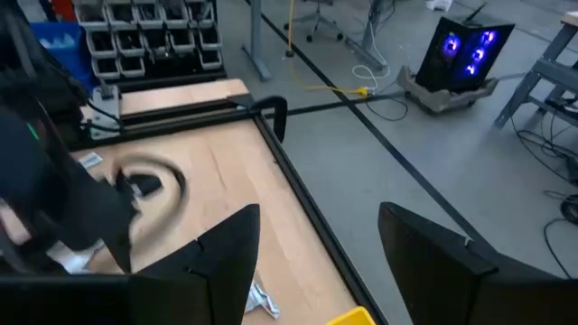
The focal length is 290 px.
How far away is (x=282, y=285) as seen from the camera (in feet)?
1.378

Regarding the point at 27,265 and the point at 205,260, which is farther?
the point at 27,265

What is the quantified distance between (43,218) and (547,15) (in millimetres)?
6799

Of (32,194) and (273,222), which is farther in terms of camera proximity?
(273,222)

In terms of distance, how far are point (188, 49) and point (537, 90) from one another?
273.4 centimetres

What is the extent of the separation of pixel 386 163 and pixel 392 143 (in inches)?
8.91

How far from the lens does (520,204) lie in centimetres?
174.1

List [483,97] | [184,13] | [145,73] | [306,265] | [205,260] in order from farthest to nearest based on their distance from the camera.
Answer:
1. [483,97]
2. [145,73]
3. [184,13]
4. [306,265]
5. [205,260]

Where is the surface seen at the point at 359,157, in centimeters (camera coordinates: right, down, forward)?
(45.4, -4.6, 190.4)

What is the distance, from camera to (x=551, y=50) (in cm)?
192.8

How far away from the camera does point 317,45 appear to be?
3129 millimetres

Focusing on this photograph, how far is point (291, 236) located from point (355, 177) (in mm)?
1348

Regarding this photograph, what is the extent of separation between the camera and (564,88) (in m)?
1.923

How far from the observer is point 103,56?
189.4cm

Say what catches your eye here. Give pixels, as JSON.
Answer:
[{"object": "black frame rail", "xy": [270, 114]}]

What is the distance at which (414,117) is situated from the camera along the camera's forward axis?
231.3 centimetres

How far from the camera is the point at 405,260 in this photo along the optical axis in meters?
0.086

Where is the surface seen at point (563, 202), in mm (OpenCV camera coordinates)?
(1666, 233, 1767)
